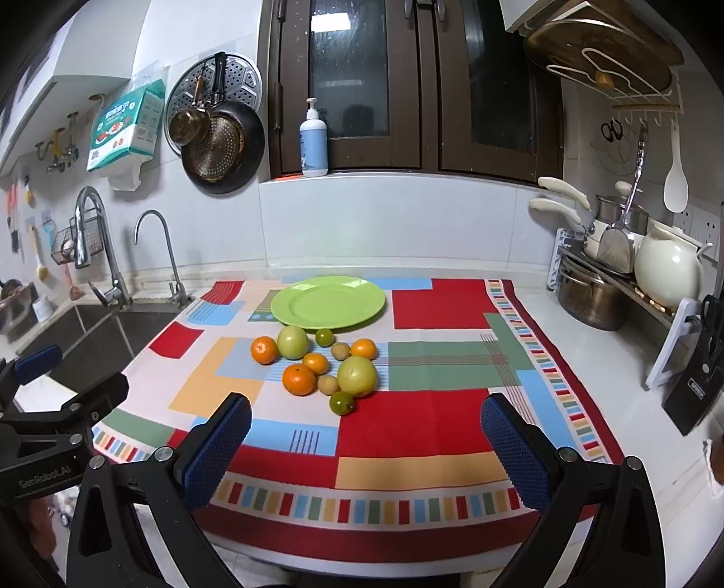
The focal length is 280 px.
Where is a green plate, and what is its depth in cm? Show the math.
Position in the image: (328, 301)
Edges: (271, 303), (384, 301)
Size in the image = √((384 − 271)² + (303 − 301)²) = 113 px
Actual size ≈ 22.0 cm
Distance from the camera = focal length × actual size ÷ size in the image = 280 × 22.0 ÷ 113 = 54.5 cm
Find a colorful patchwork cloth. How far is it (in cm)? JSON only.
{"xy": [403, 478], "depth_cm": 23.2}
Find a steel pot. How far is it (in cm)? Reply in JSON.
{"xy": [589, 299], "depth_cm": 44.5}
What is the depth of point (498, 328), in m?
0.464
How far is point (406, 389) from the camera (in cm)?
34.4
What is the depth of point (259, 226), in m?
0.601
